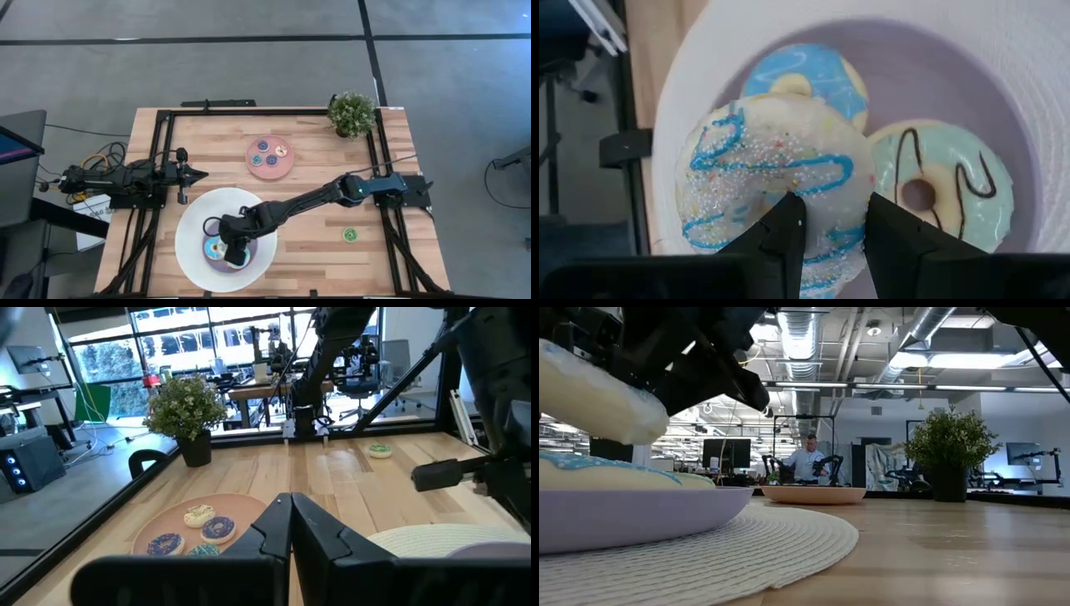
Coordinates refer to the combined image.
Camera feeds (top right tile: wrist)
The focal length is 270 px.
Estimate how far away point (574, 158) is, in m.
1.032
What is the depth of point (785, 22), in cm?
19.7
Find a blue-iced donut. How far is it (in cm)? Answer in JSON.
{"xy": [809, 74], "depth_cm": 14.5}
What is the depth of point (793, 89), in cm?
14.6
